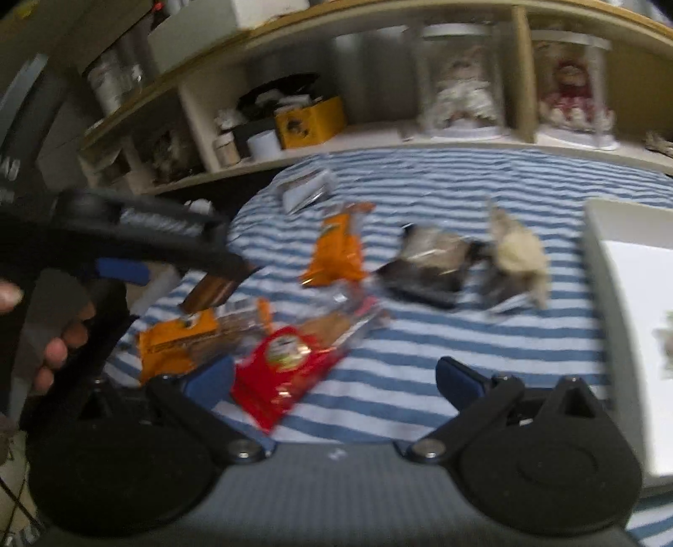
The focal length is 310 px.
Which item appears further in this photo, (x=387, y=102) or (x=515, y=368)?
(x=387, y=102)

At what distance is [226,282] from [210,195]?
1.898ft

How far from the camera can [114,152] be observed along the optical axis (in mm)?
800

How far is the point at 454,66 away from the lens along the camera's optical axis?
16.63 inches

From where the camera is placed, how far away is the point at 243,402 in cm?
20.1

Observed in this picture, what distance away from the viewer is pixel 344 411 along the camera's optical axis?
194 mm

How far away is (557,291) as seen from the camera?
8.92 inches

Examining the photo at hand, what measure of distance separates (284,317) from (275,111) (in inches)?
21.20

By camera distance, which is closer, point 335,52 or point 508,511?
point 508,511

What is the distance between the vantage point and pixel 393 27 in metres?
0.57

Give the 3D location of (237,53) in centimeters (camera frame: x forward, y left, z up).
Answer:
(47.0, 19.4, 45.8)

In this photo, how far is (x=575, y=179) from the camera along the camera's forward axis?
1.083ft

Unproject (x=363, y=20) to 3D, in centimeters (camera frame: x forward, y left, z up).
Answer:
(42.5, -5.1, 49.4)

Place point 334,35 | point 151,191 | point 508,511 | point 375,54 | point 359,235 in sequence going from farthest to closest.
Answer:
point 151,191 → point 375,54 → point 334,35 → point 359,235 → point 508,511

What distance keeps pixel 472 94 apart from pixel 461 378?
1.719 ft

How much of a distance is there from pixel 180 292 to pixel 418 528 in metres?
0.34

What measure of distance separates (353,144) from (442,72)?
0.23 m

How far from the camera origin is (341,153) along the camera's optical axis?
1.822ft

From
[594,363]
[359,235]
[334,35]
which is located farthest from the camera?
[334,35]

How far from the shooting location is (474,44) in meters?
0.38

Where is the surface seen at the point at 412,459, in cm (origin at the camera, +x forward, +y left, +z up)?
(5.5, -1.5, -3.5)

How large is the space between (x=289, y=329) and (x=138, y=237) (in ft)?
0.42

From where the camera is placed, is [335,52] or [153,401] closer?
[153,401]
